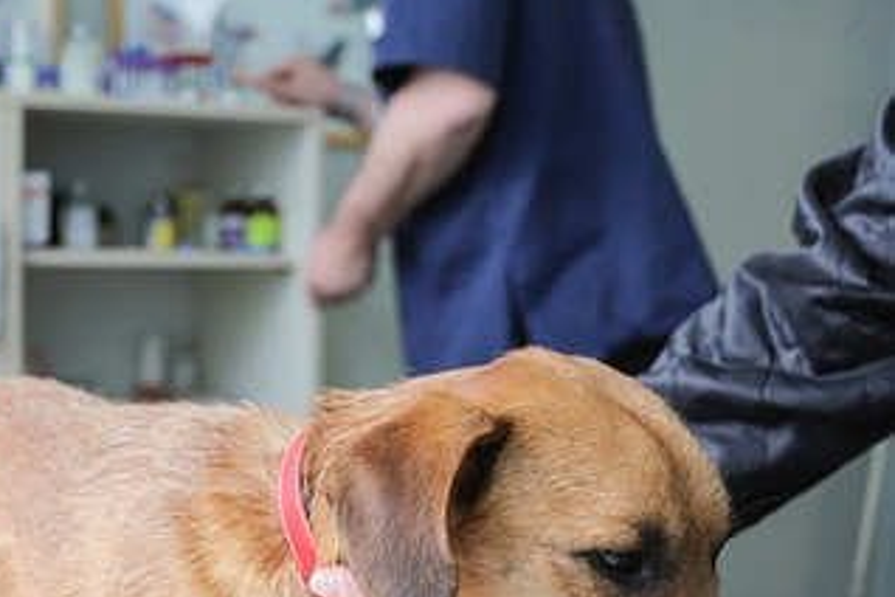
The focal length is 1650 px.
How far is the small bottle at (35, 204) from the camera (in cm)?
337.3
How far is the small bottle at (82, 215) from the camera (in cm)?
349.6
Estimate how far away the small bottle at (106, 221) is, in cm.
371.3
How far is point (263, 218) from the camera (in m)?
3.643
